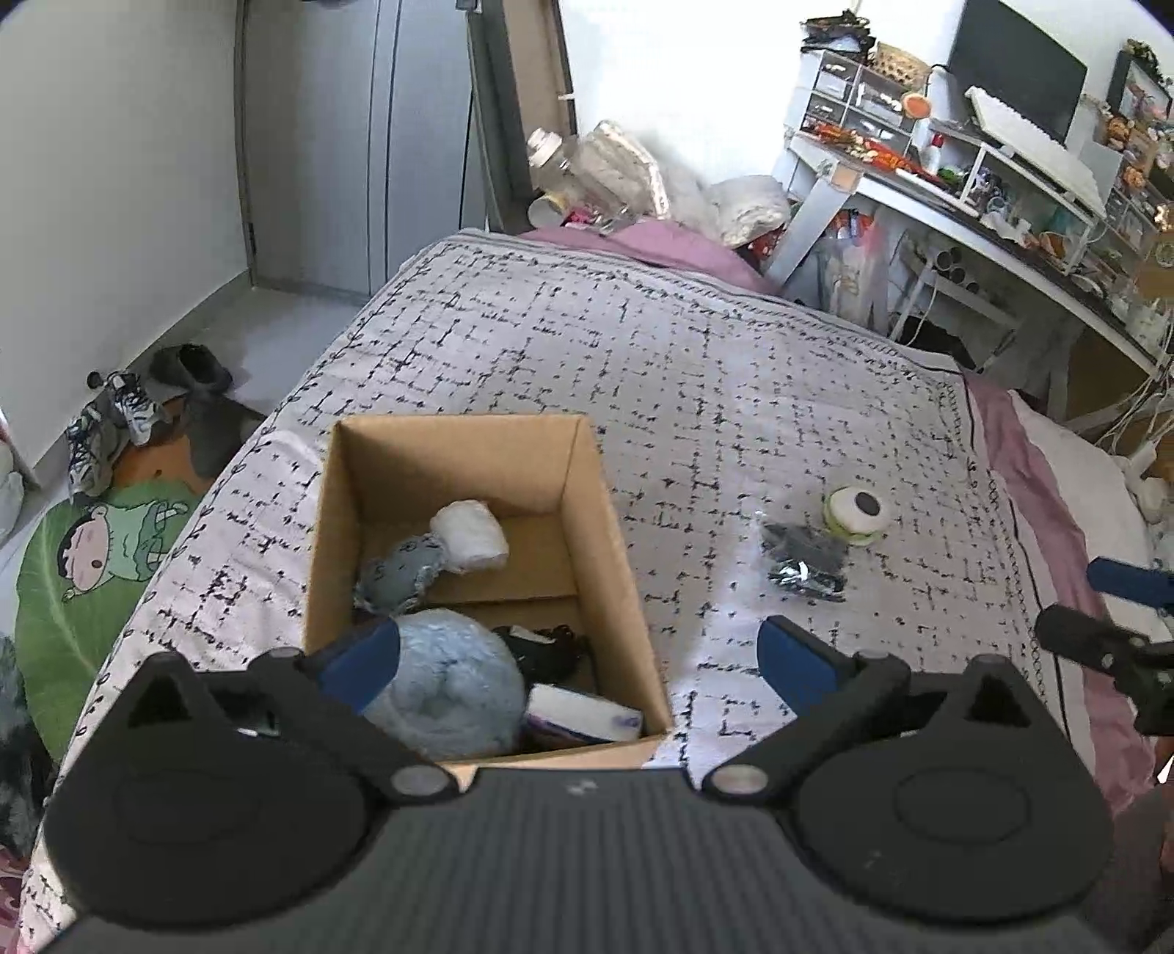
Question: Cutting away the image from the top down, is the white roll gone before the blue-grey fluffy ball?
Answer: yes

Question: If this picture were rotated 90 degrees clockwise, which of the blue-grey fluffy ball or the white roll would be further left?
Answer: the blue-grey fluffy ball

